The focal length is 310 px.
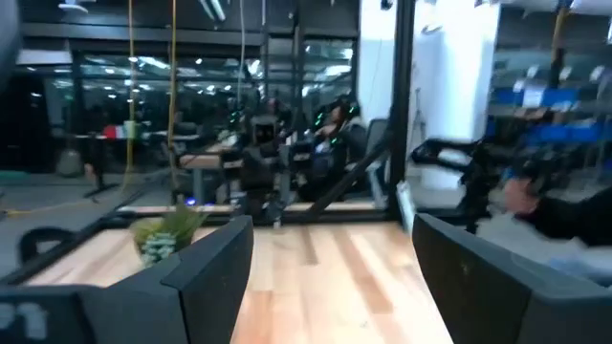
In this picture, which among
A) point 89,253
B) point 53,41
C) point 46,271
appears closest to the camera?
point 46,271

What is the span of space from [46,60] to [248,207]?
4.50 metres

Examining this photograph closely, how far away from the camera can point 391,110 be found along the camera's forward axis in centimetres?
76.5

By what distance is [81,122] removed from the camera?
3.92 metres

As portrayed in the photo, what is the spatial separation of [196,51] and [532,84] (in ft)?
13.71

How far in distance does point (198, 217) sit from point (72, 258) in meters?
0.27

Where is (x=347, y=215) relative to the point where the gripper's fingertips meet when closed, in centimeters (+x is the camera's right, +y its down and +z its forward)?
(9.3, 8.6, 70.0)

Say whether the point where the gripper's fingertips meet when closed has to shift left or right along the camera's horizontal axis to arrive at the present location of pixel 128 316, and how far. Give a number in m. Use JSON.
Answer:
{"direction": "left", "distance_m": 0.036}

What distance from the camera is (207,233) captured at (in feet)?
2.38

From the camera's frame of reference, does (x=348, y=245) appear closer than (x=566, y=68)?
Yes

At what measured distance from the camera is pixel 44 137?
3.94m

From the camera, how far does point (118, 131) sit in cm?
391.1

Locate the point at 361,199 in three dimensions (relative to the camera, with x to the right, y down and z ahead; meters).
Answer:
(0.170, 0.076, 0.981)

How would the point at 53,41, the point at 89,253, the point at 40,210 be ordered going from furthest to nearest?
the point at 53,41, the point at 40,210, the point at 89,253

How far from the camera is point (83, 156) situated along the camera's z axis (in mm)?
3985

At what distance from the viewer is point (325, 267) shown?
57.1 cm

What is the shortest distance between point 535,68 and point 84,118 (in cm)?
569.4

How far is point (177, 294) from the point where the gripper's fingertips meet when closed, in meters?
0.06

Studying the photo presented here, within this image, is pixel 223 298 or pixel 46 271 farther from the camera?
pixel 46 271

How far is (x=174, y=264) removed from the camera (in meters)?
0.07

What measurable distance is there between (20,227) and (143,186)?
130.5 cm

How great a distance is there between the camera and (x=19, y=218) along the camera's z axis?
2971mm

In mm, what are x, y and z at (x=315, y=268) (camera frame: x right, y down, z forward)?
(13, 170, 562)

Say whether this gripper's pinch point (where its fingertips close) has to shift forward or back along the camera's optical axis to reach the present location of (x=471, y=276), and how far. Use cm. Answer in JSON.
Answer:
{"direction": "back", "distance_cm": 3.6}

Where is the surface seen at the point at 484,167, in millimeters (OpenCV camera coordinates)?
(437, -19, 764)

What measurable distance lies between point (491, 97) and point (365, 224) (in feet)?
12.88

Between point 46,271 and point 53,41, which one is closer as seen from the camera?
point 46,271
